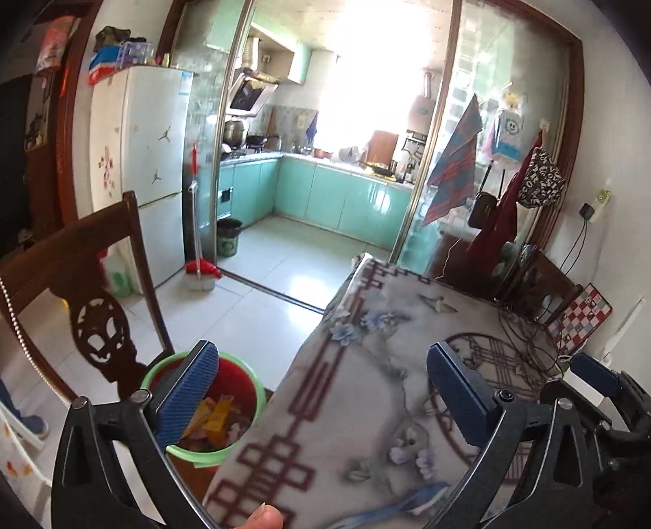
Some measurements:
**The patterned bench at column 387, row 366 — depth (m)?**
~0.45 meters

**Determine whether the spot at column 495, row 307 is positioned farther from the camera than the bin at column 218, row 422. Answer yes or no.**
yes

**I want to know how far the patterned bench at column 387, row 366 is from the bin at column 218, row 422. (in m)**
~0.41 meters

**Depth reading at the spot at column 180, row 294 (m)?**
~1.53 meters

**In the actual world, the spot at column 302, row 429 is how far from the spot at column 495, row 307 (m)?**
~0.77 meters

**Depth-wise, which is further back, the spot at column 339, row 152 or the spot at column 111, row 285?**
the spot at column 339, row 152

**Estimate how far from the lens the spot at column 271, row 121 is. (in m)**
~3.04 meters

